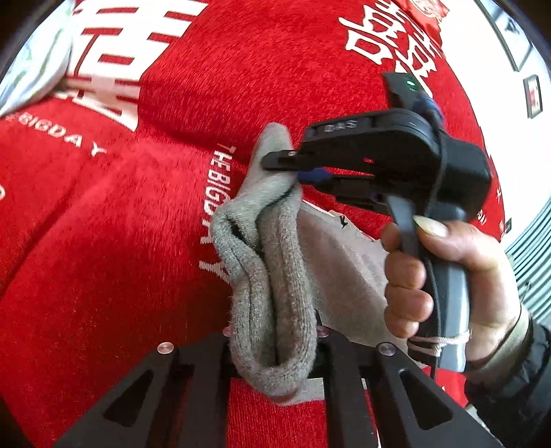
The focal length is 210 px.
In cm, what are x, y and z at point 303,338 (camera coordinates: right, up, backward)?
(1.1, -4.2, -7.8)

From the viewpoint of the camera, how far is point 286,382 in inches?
2.62

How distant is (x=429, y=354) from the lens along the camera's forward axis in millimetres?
87

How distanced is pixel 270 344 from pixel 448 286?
104 mm

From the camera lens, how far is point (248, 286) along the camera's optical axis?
103 millimetres

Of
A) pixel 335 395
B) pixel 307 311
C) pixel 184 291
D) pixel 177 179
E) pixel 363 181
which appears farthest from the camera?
pixel 177 179

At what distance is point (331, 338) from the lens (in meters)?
0.08

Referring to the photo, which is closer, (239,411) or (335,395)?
(335,395)

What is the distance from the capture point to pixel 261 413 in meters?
0.10

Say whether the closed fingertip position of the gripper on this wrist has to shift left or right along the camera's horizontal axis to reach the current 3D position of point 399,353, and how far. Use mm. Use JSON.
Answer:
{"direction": "right", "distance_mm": 48}

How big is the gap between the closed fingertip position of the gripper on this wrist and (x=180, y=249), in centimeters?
8.9

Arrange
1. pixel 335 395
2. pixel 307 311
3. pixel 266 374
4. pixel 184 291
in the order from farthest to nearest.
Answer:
pixel 184 291 → pixel 307 311 → pixel 266 374 → pixel 335 395

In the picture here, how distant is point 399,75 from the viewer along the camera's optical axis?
0.372 feet

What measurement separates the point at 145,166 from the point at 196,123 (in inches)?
4.35

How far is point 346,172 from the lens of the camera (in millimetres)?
330

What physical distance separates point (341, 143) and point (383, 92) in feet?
1.00

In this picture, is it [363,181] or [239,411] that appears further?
[363,181]

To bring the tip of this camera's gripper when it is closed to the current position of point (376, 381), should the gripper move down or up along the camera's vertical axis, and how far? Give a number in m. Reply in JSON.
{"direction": "down", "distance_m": 0.019}

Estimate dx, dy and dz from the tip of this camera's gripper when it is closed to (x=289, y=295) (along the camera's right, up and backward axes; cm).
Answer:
(0.6, 0.7, 3.5)

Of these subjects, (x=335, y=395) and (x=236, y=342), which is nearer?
(x=335, y=395)

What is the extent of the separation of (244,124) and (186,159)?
100 millimetres

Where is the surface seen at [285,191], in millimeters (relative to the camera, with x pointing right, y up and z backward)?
(6, 33, -162)

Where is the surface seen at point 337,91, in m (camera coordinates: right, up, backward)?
(0.098, 0.231, -0.276)

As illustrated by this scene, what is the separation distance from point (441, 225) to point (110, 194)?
0.28 meters

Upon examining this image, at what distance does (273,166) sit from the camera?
0.603 feet

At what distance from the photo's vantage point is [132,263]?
5.14 inches

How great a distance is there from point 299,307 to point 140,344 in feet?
0.33
